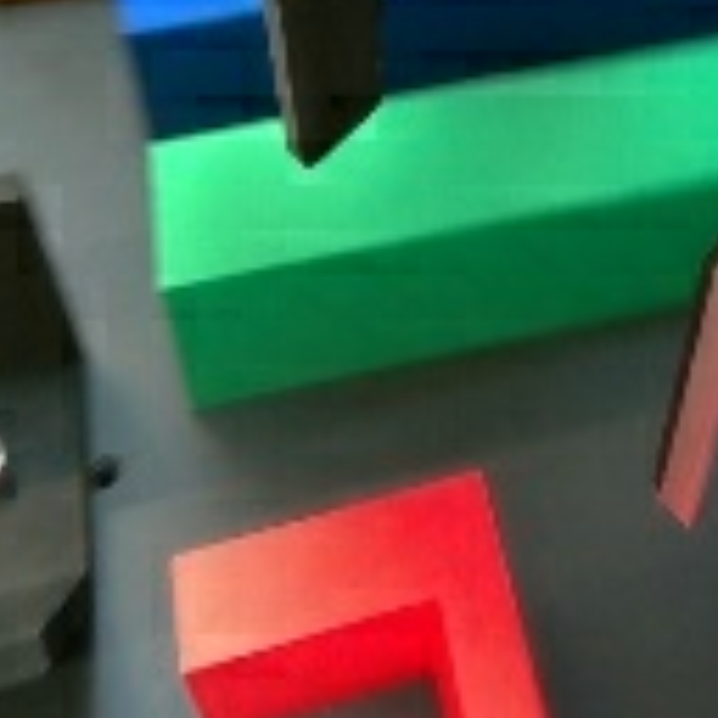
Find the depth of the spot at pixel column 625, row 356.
238 mm
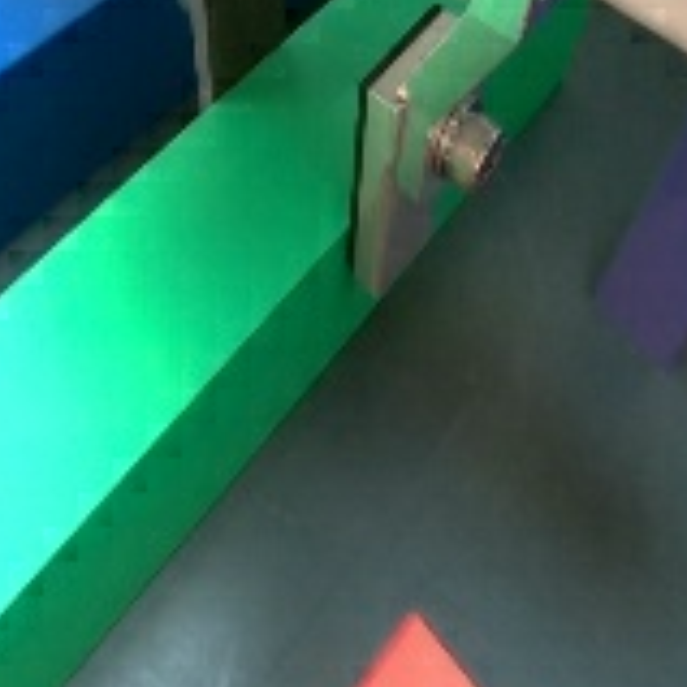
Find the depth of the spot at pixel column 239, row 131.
145 mm
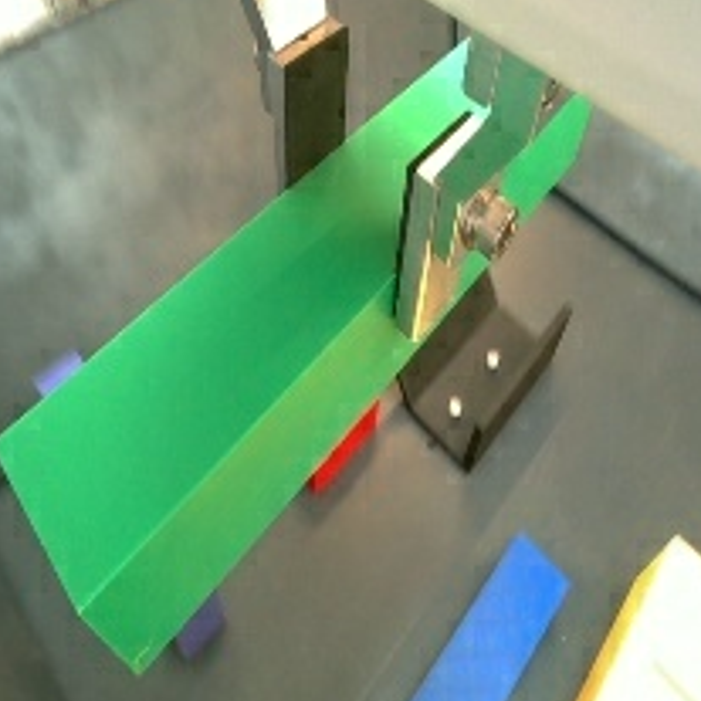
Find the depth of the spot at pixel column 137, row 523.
114 mm
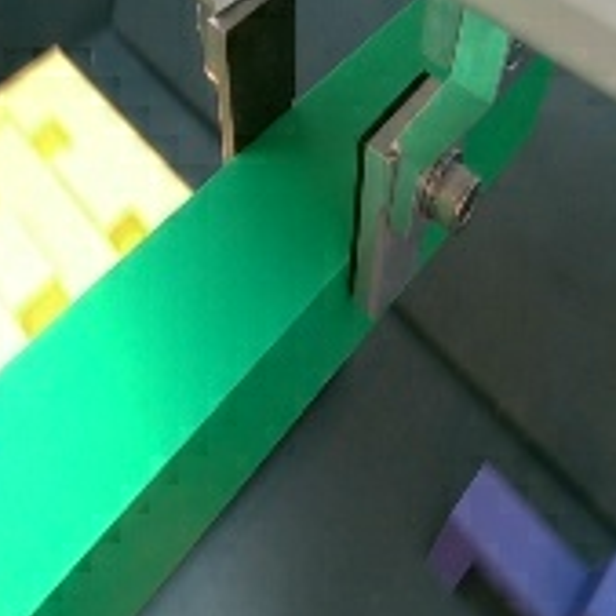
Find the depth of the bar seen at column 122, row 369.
125 mm
